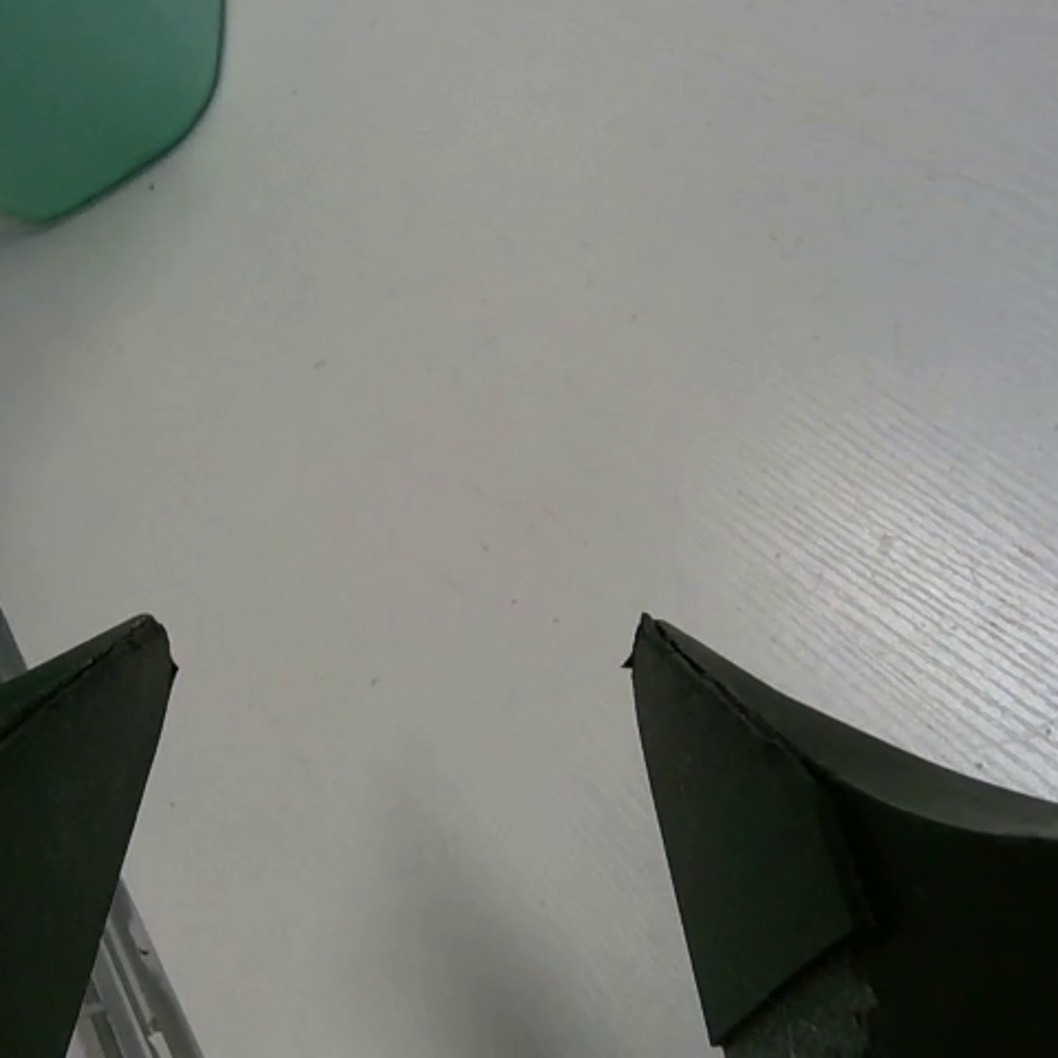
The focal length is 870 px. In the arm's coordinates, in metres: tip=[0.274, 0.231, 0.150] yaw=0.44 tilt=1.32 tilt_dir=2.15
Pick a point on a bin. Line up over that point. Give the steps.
Bin: at (18, 89)
Spot straight below the gripper: (632, 754)
Error right in the picture ≈ -0.261 m
Error up in the picture ≈ 0.337 m
Picture right, in the arm's axes = (cos(yaw), sin(yaw)) = (cos(0.44), sin(0.44)) = (0.905, 0.426)
Picture up, in the arm's axes = (-sin(yaw), cos(yaw)) = (-0.426, 0.905)
Move = error right × picture right + error up × picture up = -0.261 × (0.905, 0.426) + 0.337 × (-0.426, 0.905) = (-0.380, 0.194) m
New position = tip + move = (0.274, 0.231) + (-0.380, 0.194) = (-0.106, 0.425) m
Distance to move = √((-0.380)² + 0.194²) = 0.427 m
Already lined up (within 0.02 m)? 0.427 ≥ 0.02, so no
